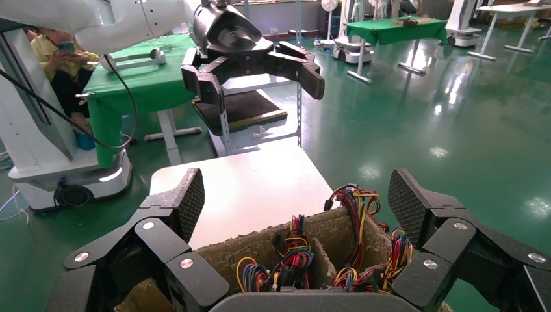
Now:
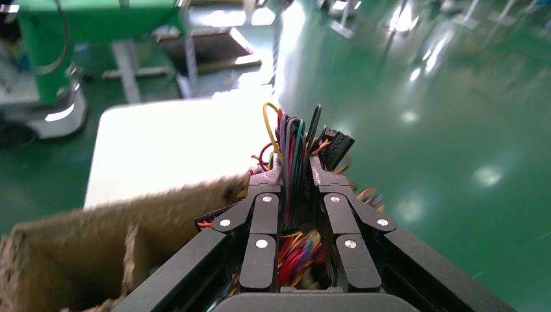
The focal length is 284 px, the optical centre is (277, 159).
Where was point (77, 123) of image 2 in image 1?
[125, 183]
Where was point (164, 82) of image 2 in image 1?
[199, 138]
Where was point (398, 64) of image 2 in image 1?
[419, 101]
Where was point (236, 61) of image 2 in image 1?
[263, 116]
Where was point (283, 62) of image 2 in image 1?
[307, 111]
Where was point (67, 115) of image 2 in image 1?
[116, 176]
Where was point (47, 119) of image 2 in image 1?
[101, 181]
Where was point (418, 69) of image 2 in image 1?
[441, 104]
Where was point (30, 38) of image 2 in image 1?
[95, 116]
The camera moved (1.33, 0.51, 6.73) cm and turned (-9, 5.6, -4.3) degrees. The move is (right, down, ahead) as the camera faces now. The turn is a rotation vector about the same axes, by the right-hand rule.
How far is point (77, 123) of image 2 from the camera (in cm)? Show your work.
In image 1: (125, 183)
Lens distortion: small
With the camera's turn undone = (125, 183) rotated by (9, -5.6, 4.3) degrees = (87, 125)
Disparity in x = 87 - 77 = 10 px
Pixels from centre = 87 - 277 = -190 px
Depth = (focal length × move right - pixels from centre × move ahead) / disparity = (284 × 1.33 - (-190) × 6.73) / 10 = (377.72 - (-1278.7)) / 10 = 1656.42 / 10 = 165.6 cm
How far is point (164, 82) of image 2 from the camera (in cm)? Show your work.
In image 1: (199, 138)
Lens distortion: small
With the camera's turn undone = (199, 138) rotated by (9, -5.6, 4.3) degrees = (169, 83)
Disparity in x = 169 - 164 = 5 px, too small to triangulate
Depth by eye ≈ 212.9 cm
